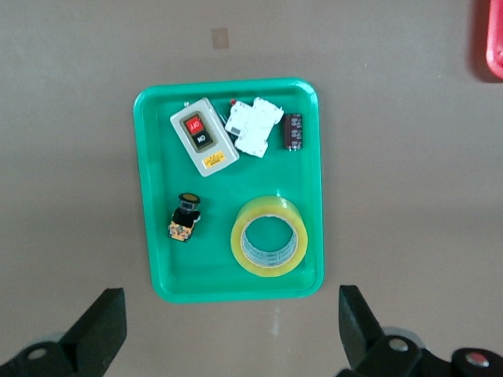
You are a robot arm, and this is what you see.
Please indicate whether the green tray at (199, 270) is to the right or left of the gripper jaws in the image. left
In this photo, is the gripper on the left or the right side of the tape? left
Assess: does a 500 mm forward motion of the gripper take the fingertips past the green tray at (199, 270)? Reply YES or NO. YES
